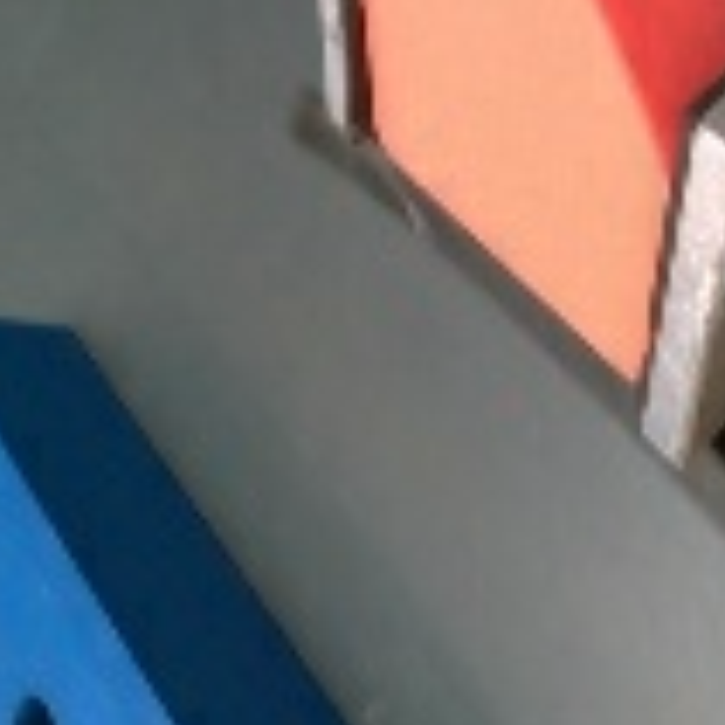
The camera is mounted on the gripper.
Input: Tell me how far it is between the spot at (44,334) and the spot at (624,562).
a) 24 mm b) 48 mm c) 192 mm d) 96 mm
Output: c
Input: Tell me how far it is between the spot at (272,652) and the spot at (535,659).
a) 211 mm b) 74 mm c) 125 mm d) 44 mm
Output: b
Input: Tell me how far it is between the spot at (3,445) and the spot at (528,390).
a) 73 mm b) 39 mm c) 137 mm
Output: c
